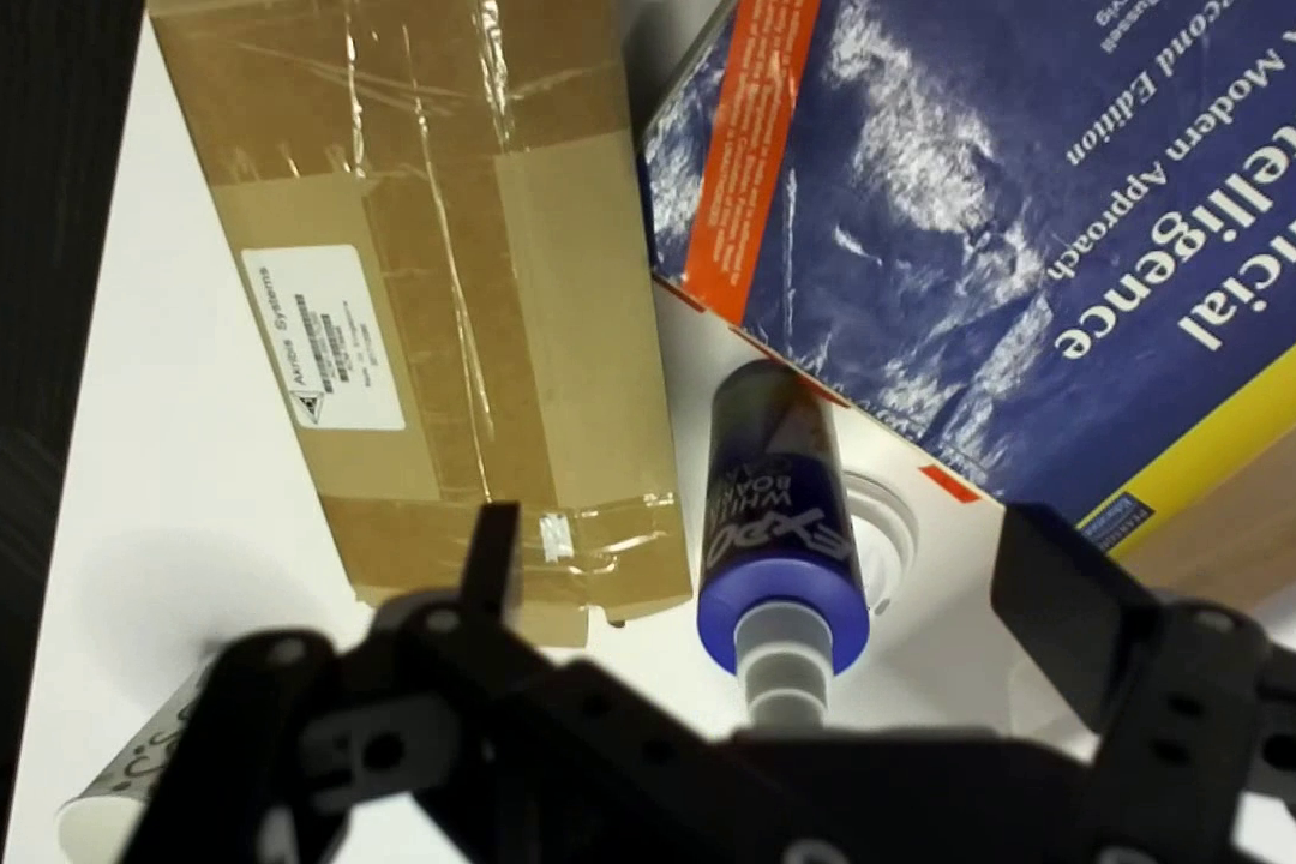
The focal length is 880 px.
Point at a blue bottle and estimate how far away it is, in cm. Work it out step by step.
Location: (778, 517)
Edge pixels: (701, 543), (855, 543)
Apparent size = 855 - 701 = 154 px
Real size ≈ 4.7 cm
Depth = focal length × real size / apparent size = 880 × 4.7 / 154 = 26.9 cm
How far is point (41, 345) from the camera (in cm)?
137.8
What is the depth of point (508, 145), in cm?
28.1
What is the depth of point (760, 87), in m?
0.279
